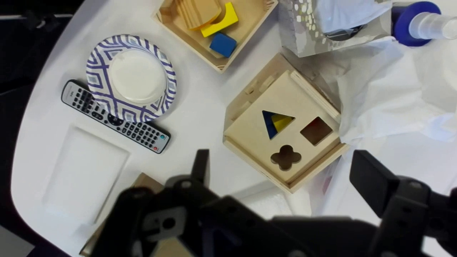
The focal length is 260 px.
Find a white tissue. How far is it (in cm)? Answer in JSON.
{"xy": [343, 14], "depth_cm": 27.3}
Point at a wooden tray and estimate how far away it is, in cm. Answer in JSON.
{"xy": [241, 32], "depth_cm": 43.2}
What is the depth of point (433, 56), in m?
0.305
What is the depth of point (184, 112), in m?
0.500
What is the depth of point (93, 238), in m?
0.616
